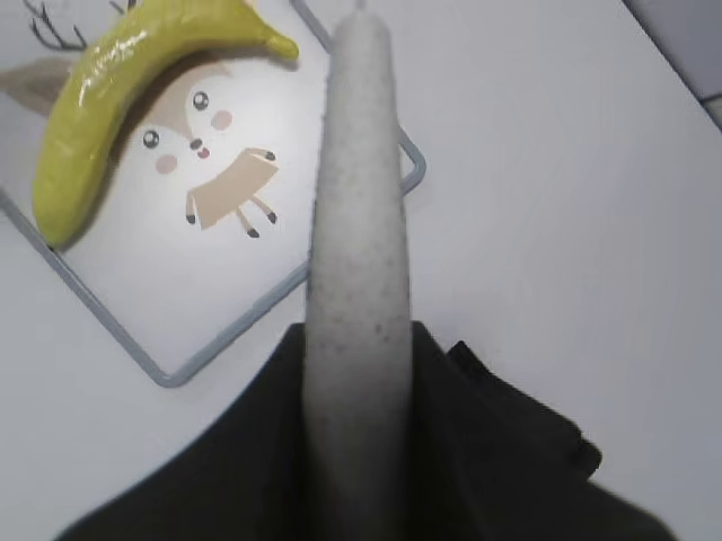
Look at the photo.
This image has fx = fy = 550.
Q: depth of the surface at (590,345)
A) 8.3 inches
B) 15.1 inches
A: B)
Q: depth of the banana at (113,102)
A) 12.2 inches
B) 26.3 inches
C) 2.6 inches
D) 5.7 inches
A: A)
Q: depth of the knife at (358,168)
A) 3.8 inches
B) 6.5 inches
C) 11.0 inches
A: A)
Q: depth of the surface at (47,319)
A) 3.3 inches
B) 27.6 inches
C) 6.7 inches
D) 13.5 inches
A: D)
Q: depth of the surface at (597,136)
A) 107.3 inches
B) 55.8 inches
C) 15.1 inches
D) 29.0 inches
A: C)
